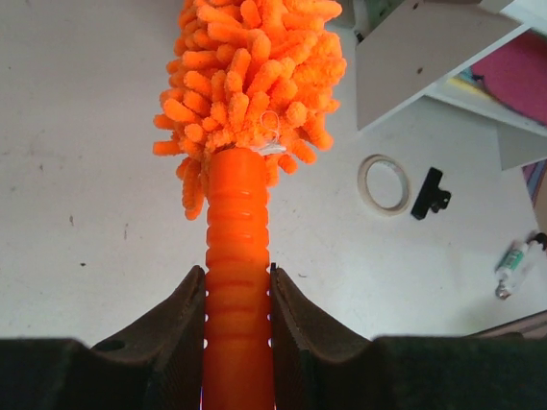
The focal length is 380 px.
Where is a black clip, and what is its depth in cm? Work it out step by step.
Position in the image: (433, 199)
Opposite edges: (420, 191), (448, 203)
Apparent span = √((448 − 420)² + (203 − 191)²) = 30 px
Real span ≈ 4.8 cm
Depth = focal length × real span ÷ apparent span = 380 × 4.8 ÷ 30 = 60.8 cm
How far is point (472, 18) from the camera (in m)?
0.40
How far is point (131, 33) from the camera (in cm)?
45.8
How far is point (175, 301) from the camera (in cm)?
10.5
